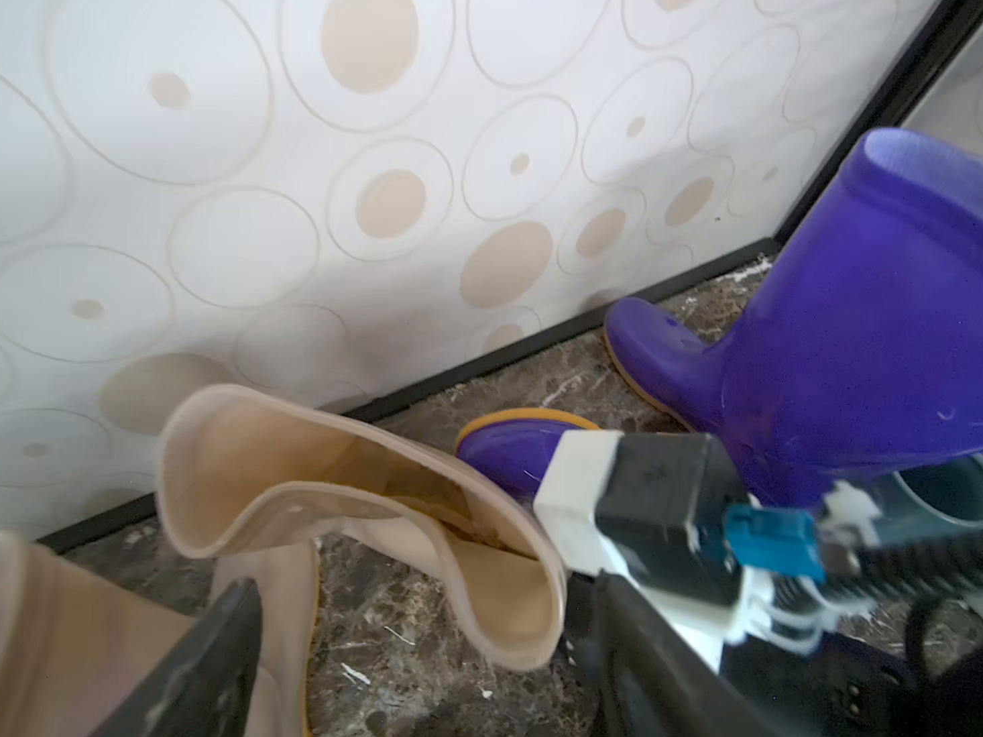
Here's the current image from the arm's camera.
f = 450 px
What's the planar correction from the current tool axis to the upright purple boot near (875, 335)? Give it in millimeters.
260 millimeters to the right, 24 millimeters down

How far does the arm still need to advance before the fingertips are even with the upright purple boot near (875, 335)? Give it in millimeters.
172 millimeters

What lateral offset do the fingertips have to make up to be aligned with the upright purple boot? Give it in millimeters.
260 millimeters to the right

